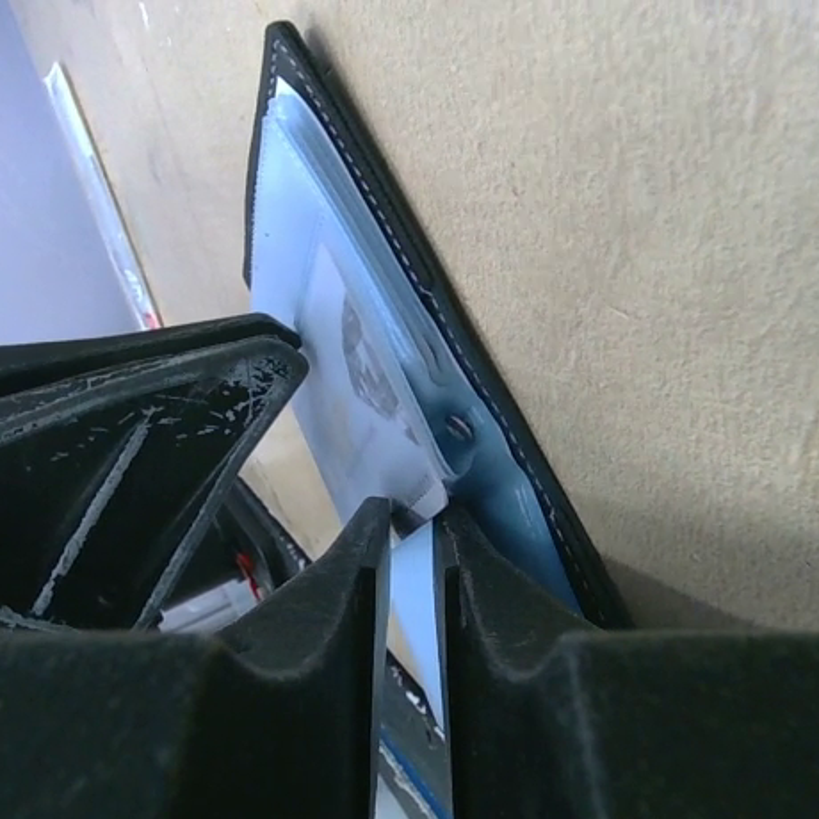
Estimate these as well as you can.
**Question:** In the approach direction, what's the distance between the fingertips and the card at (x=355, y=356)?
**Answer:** 0.8 inches.

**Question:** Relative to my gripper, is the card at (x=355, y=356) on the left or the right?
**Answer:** Left.

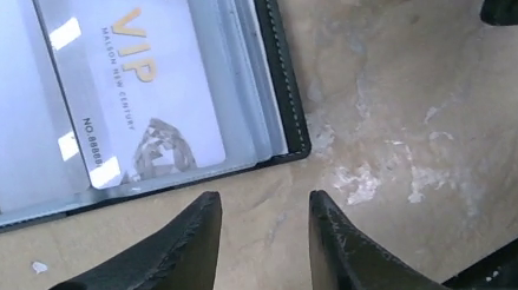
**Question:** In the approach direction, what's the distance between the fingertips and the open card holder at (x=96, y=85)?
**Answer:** 1.7 inches.

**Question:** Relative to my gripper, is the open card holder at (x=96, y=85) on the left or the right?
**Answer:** Left.

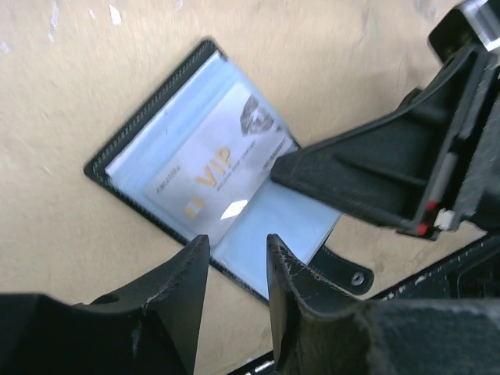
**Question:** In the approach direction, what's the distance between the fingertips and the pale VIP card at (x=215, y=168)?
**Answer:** 1.9 inches.

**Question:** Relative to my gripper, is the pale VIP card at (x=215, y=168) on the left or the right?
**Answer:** Left.

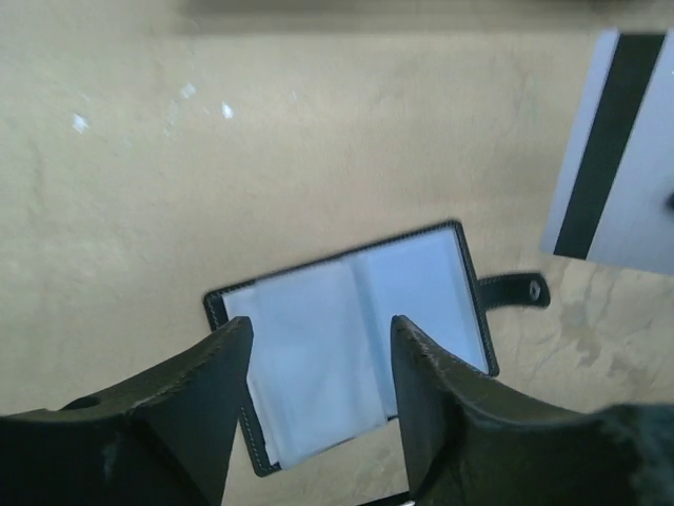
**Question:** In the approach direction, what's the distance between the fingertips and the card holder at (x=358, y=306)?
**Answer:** 2.2 inches.

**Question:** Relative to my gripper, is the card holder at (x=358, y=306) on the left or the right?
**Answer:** Right.

